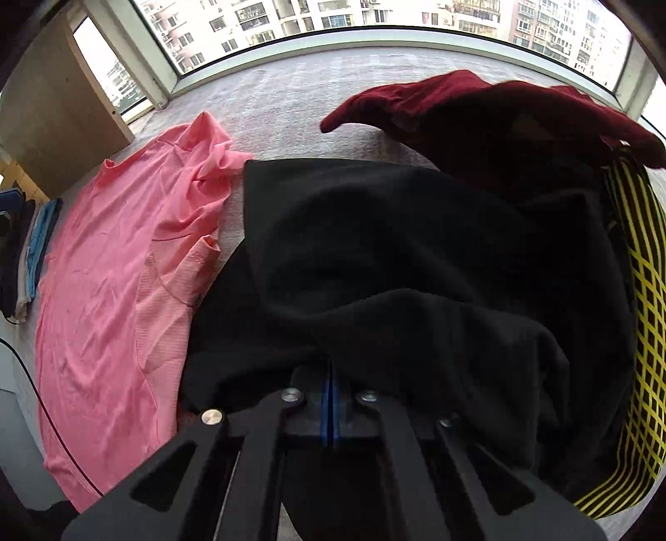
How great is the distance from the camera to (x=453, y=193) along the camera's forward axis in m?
0.115

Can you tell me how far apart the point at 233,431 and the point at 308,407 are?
0.025 meters

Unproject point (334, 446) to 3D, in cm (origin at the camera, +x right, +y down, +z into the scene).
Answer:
(0.0, 4.7, 6.1)

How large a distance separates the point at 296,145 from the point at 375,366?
0.203 meters

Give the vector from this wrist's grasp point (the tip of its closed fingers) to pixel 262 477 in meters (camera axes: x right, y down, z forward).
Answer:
(-0.016, 0.007, -0.088)

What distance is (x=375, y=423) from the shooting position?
0.065 metres

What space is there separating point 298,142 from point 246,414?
22.0 centimetres

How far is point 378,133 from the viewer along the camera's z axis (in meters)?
0.195

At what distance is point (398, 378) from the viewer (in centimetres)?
8.0

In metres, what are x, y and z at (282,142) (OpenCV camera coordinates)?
(-0.048, -0.128, 0.217)

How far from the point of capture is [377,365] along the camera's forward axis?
8.2cm

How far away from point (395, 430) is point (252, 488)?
39 millimetres

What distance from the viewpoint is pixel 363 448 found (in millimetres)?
61

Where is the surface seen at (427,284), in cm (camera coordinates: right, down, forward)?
(4.2, 0.3, 10.8)

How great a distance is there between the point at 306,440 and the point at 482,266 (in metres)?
0.107

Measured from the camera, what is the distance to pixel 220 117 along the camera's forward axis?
26.1 cm

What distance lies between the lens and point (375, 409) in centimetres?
6.8

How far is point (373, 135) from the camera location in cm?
19.5
